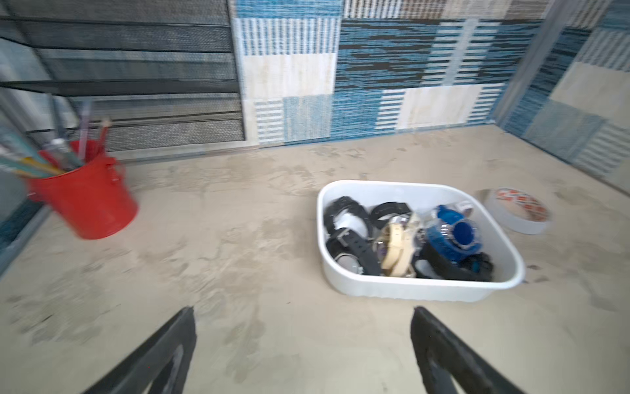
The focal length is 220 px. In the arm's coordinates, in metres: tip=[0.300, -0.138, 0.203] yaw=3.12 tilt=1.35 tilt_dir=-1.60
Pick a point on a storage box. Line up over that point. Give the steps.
Storage box: at (423, 196)
Where the gripper would land: below the picture
Gap right in the picture ≈ 0.204 m
Gap up in the picture ≈ 0.238 m
Picture right, in the arm's axes = (cos(yaw), sin(yaw)) = (cos(3.12), sin(3.12)) = (-1.000, 0.022)
Picture up, in the arm's axes = (-sin(yaw), cos(yaw)) = (-0.022, -1.000)
Move = gap right × picture right + gap up × picture up = 0.204 × (-1.000, 0.022) + 0.238 × (-0.022, -1.000) = (-0.209, -0.234) m
Target = tip + move = (0.300, -0.138) + (-0.209, -0.234) = (0.091, -0.372) m
Length of the move = √((-0.209)² + (-0.234)²) = 0.314 m
Lined up before moving (within 0.02 m)? 0.314 ≥ 0.02, so no
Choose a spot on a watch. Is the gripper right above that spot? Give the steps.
Watch: at (344, 242)
Where the gripper would land: below the picture
Gap right in the picture ≈ 0.052 m
Gap up in the picture ≈ 0.127 m
Picture right, in the arm's axes = (cos(yaw), sin(yaw)) = (cos(3.12), sin(3.12)) = (-1.000, 0.022)
Picture up, in the arm's axes = (-sin(yaw), cos(yaw)) = (-0.022, -1.000)
Move = gap right × picture right + gap up × picture up = 0.052 × (-1.000, 0.022) + 0.127 × (-0.022, -1.000) = (-0.055, -0.126) m
Target = tip + move = (0.300, -0.138) + (-0.055, -0.126) = (0.245, -0.264) m
Length of the move = √((-0.055)² + (-0.126)²) = 0.137 m
Lined up (within 0.02 m)? 0.137 ≥ 0.02, so no
